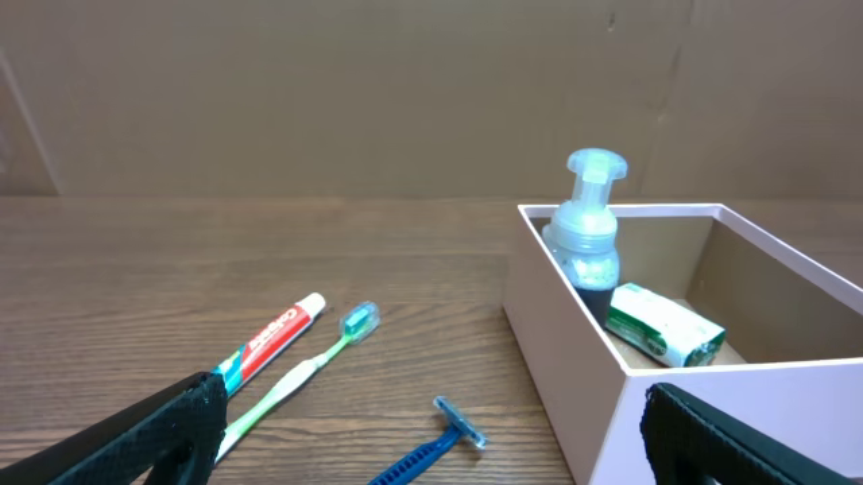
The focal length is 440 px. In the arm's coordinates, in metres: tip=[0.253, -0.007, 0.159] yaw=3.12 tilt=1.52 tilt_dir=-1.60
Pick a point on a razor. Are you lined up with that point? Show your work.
Razor: at (438, 451)
Where the gripper would land if it went straight down: below the picture
Gap right in the picture ≈ 0.012 m
Gap up in the picture ≈ 0.105 m
Picture right, in the arm's axes = (cos(yaw), sin(yaw)) = (cos(3.12), sin(3.12)) = (-1.000, 0.022)
Picture up, in the arm's axes = (-sin(yaw), cos(yaw)) = (-0.022, -1.000)
Move = gap right * picture right + gap up * picture up = 0.012 * (-1.000, 0.022) + 0.105 * (-0.022, -1.000) = (-0.014, -0.105) m
Target = tip + move = (0.253, -0.007) + (-0.014, -0.105) = (0.239, -0.112) m
Length of the move = sqrt((-0.014)^2 + (-0.105)^2) = 0.106 m
Lined up (within 0.02 m)? 0.106 >= 0.02, so no
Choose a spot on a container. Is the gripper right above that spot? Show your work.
Container: at (567, 364)
Where the gripper would land if it went straight down: below the picture
Gap right in the picture ≈ 0.085 m
Gap up in the picture ≈ 0.125 m
Picture right, in the arm's axes = (cos(yaw), sin(yaw)) = (cos(3.12), sin(3.12)) = (-1.000, 0.022)
Picture up, in the arm's axes = (-sin(yaw), cos(yaw)) = (-0.022, -1.000)
Move = gap right * picture right + gap up * picture up = 0.085 * (-1.000, 0.022) + 0.125 * (-0.022, -1.000) = (-0.088, -0.123) m
Target = tip + move = (0.253, -0.007) + (-0.088, -0.123) = (0.165, -0.130) m
Length of the move = sqrt((-0.088)^2 + (-0.123)^2) = 0.151 m
Lined up (within 0.02 m)? 0.151 >= 0.02, so no
